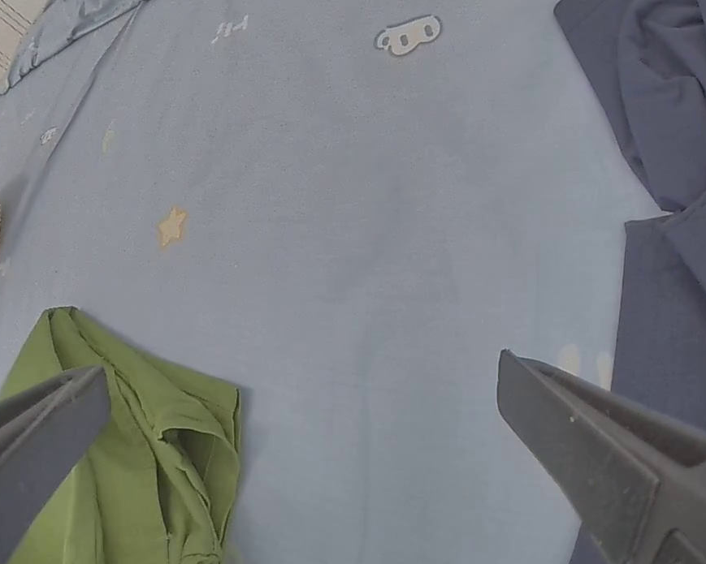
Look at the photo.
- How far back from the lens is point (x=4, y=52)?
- roughly 55.6 in
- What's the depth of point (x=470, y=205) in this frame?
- roughly 8.5 in
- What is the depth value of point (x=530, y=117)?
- roughly 8.4 in
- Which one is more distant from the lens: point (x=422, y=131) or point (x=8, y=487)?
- point (x=422, y=131)
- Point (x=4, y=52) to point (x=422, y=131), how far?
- roughly 91.0 in
